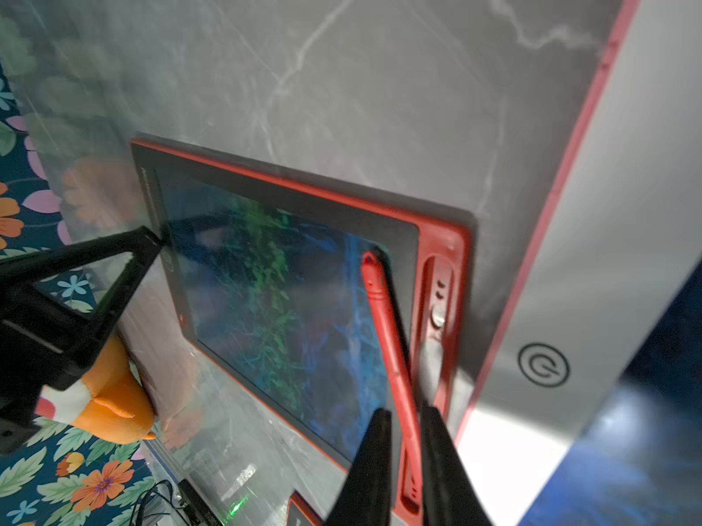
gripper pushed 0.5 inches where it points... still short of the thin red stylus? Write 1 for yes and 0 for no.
1

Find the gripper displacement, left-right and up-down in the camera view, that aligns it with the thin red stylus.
0.3 inches to the left; 1.6 inches up

